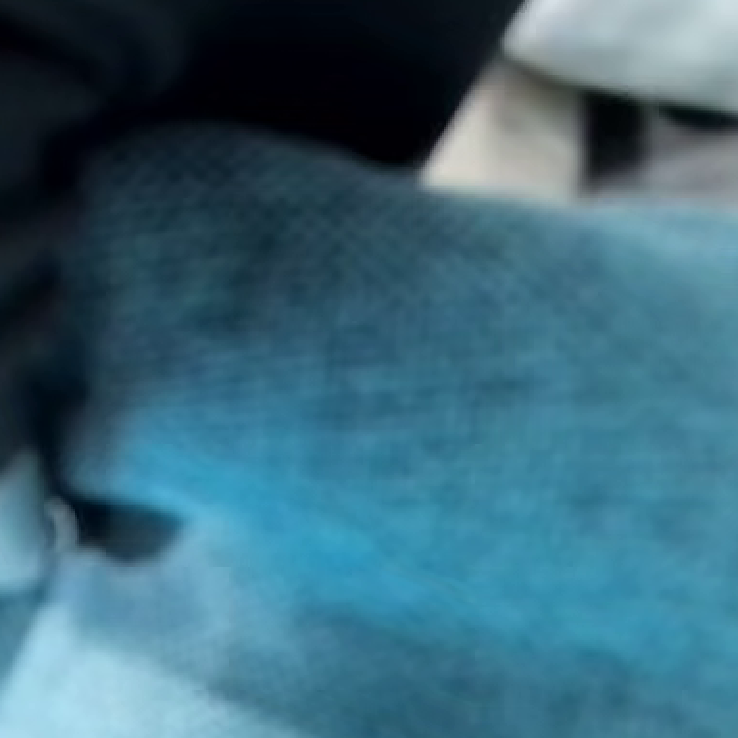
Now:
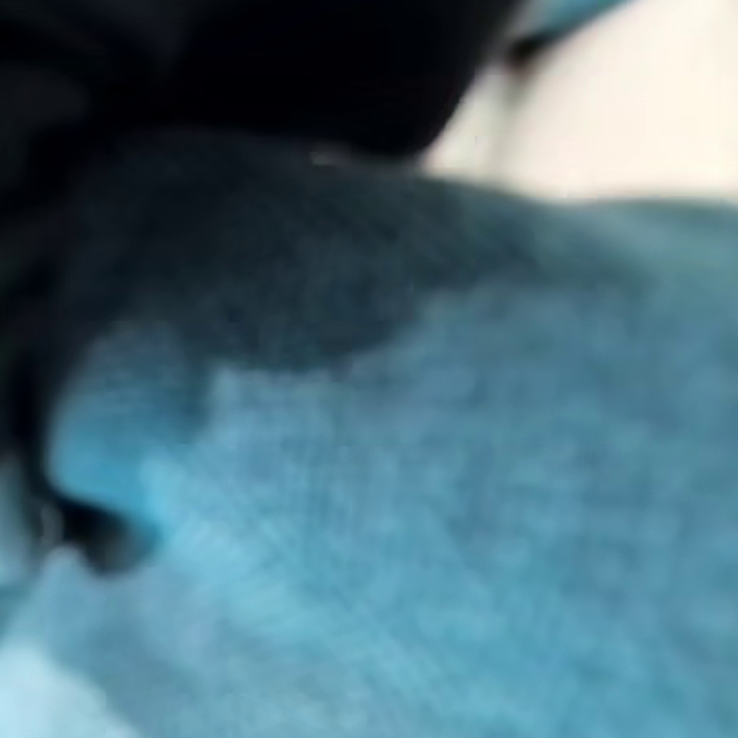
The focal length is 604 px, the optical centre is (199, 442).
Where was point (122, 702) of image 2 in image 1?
[177, 663]
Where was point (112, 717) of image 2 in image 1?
[169, 679]
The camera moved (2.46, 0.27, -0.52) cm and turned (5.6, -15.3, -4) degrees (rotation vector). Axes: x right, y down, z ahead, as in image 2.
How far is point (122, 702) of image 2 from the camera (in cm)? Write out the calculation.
In image 1: (177, 663)
Lens distortion: small
Without the rotation = (177, 663) rotated by (-5.6, 15.3, 4) degrees = (325, 743)
Parallax in x = 325 − 122 = 203 px
Pixels from centre = 325 − 199 = 126 px
Depth = (focal length × move right − pixels from centre × move ahead) ÷ parallax = (604 × 2.46 − 126 × (-0.52)) ÷ 203 = (1485.84 − (-65.52)) ÷ 203 = 1551.36 ÷ 203 = 7.6 cm
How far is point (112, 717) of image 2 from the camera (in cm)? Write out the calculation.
In image 1: (169, 679)
Lens distortion: small
Without the rotation = (169, 679) rotated by (-5.6, 15.3, 4) degrees = (315, 759)
Parallax in x = 315 − 112 = 203 px
Pixels from centre = 315 − 199 = 116 px
Depth = (focal length × move right − pixels from centre × move ahead) ÷ parallax = (604 × 2.46 − 116 × (-0.52)) ÷ 203 = (1485.84 − (-60.32)) ÷ 203 = 1546.16 ÷ 203 = 7.6 cm
